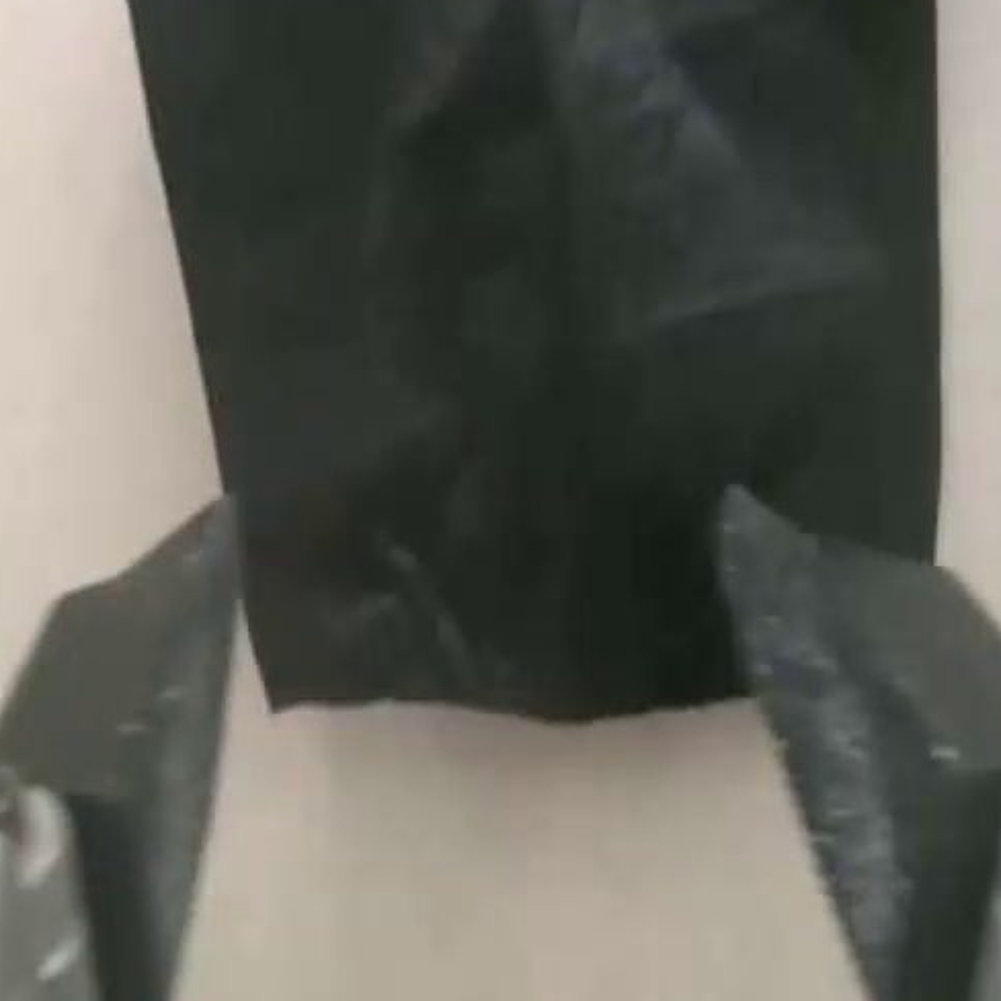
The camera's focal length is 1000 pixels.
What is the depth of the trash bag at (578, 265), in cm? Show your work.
True span ≈ 30.7 cm
Edges: (183, 265), (936, 265)
Apparent span = 936 - 183 = 753 px
Distance = focal length × true span / apparent span = 1000 × 30.7 / 753 = 40.8 cm
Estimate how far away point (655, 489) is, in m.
0.409
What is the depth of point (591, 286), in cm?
38.9
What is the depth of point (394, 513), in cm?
44.8
